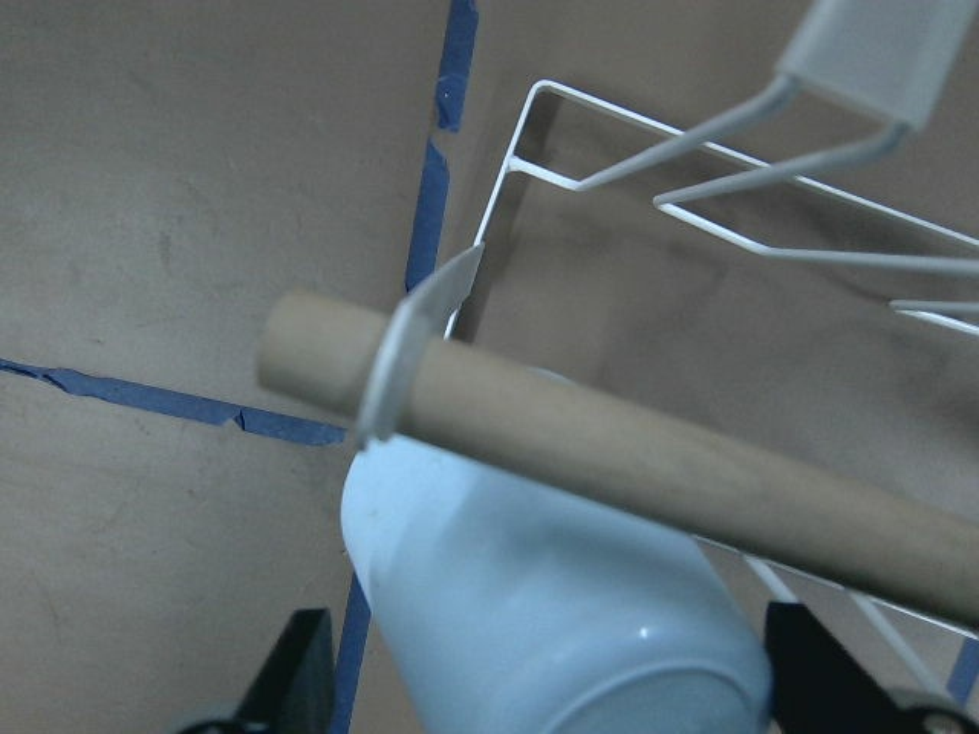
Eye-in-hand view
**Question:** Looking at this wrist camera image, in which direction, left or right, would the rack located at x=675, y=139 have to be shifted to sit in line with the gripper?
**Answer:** Left

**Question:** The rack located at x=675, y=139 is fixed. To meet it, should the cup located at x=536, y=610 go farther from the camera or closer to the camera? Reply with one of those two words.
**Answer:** Farther

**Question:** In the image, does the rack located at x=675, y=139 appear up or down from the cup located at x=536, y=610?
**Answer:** Up

